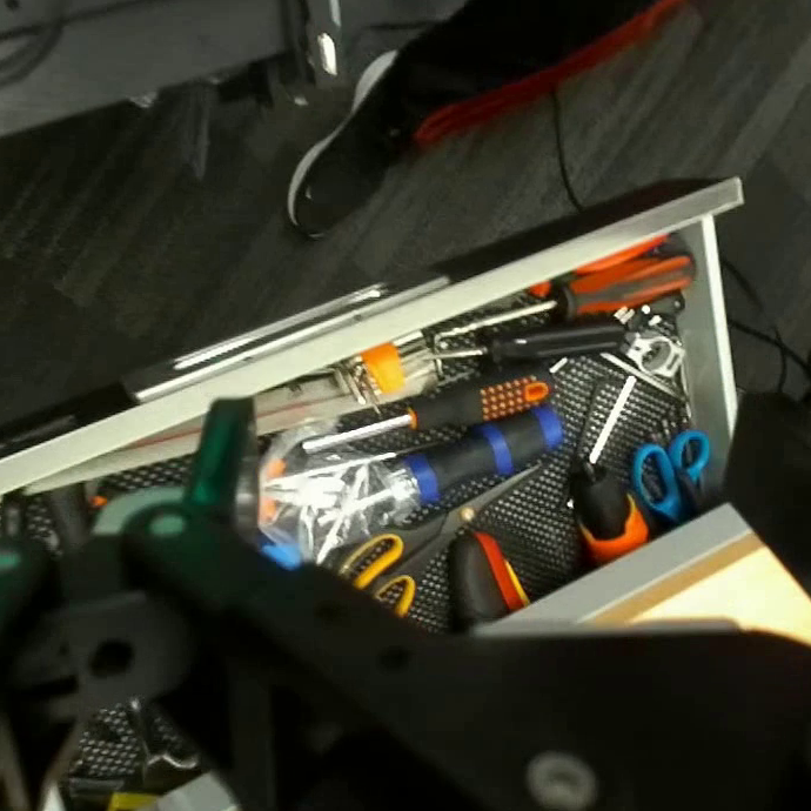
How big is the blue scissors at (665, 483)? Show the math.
True size ≈ 7.0 cm
Edge pixels: (659, 515), (676, 436)
Size in pixels = √((676 - 659)² + (515 - 436)²) = 81 px
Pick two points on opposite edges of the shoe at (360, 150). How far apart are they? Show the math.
True size ≈ 10.2 cm
Edge pixels: (333, 131), (387, 170)
Size in pixels = √((387 - 333)² + (170 - 131)²) = 67 px
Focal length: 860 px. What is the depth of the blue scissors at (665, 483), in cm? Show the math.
Depth = focal length · true size / size in pixels = 860 · 7.0 / 81 = 74.3 cm
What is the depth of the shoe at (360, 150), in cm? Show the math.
Depth = focal length · true size / size in pixels = 860 · 10.2 / 67 = 130.9 cm
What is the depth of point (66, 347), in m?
1.25
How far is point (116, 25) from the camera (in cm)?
50.9
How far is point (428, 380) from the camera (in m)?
0.63
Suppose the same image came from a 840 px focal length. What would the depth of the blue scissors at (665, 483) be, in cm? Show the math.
Depth = focal length · true size / size in pixels = 840 · 7.0 / 81 = 72.6 cm
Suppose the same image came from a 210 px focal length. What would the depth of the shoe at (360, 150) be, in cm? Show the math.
Depth = focal length · true size / size in pixels = 210 · 10.2 / 67 = 32.0 cm
